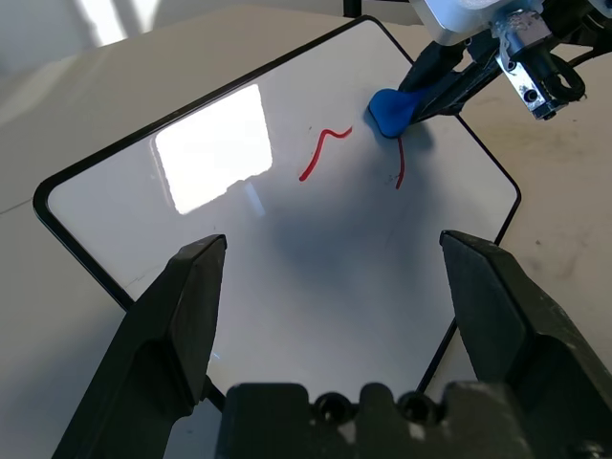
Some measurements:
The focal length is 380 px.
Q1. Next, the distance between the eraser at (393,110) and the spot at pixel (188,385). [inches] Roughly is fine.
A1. 10 inches

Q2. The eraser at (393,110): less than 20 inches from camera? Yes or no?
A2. Yes

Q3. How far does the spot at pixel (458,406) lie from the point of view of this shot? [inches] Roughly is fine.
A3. 2 inches

